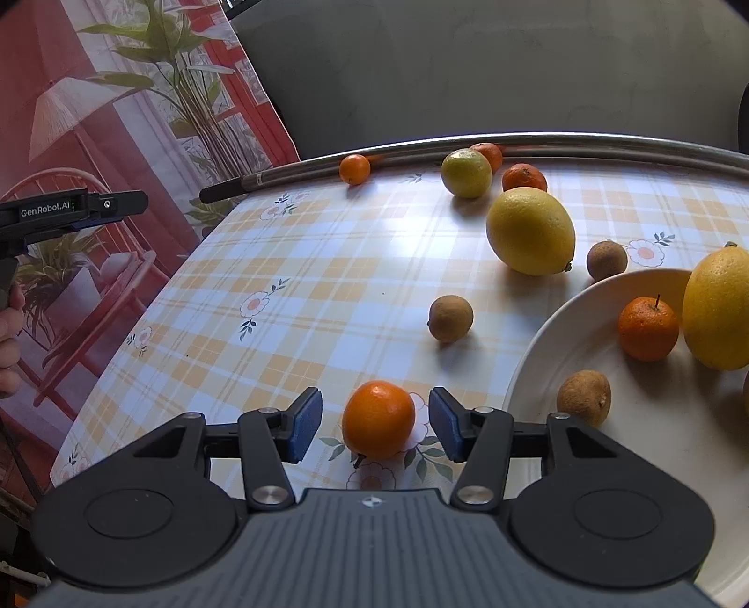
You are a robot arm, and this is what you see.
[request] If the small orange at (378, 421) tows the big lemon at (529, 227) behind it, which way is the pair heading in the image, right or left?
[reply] left
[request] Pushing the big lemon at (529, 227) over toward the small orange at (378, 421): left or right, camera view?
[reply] left
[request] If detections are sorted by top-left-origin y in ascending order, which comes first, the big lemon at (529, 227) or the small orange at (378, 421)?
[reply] the big lemon
